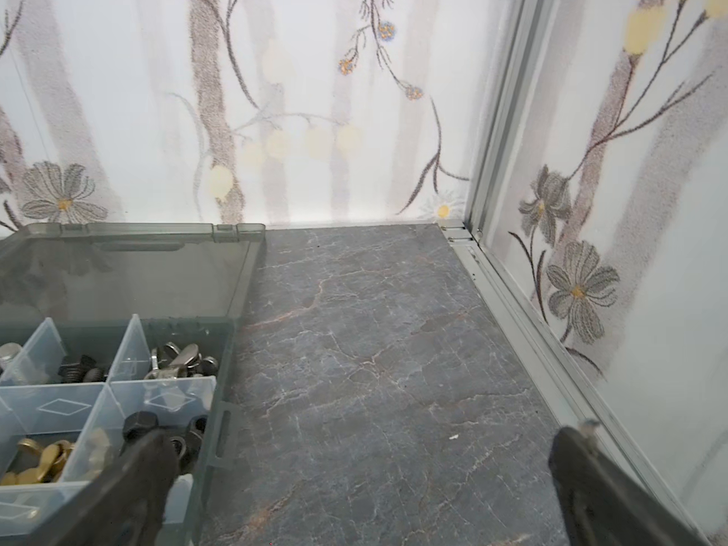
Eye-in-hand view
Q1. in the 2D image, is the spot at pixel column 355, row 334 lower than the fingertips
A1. No.

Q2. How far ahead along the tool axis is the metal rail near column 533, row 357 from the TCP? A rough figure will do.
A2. Looks like 239 mm.

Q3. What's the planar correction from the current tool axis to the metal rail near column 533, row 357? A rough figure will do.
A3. Move the gripper 188 mm right and 197 mm down.

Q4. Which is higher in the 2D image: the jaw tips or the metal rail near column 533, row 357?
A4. In the 2D image, the metal rail near column 533, row 357 appears higher than the jaw tips.

